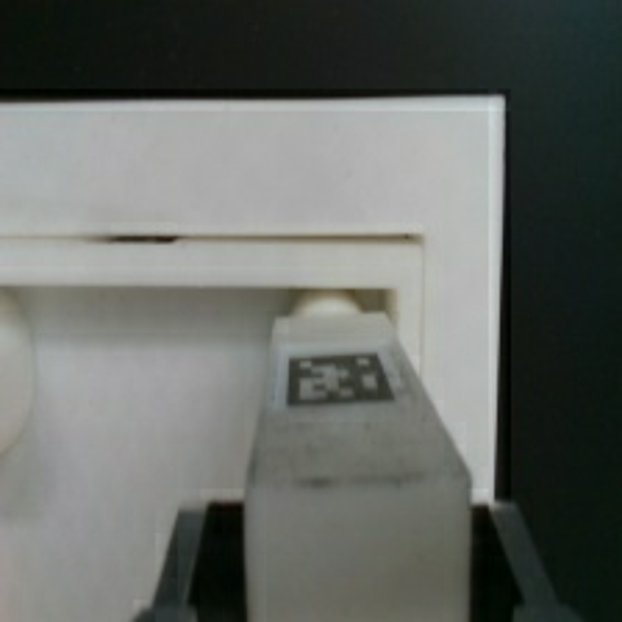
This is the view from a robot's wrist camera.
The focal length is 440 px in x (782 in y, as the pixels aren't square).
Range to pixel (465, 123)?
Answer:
4.4 in
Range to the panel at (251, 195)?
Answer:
4.5 in
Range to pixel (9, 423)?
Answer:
5.5 in
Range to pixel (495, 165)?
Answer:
4.5 in
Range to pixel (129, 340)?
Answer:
5.8 in
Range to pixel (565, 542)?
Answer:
5.9 in
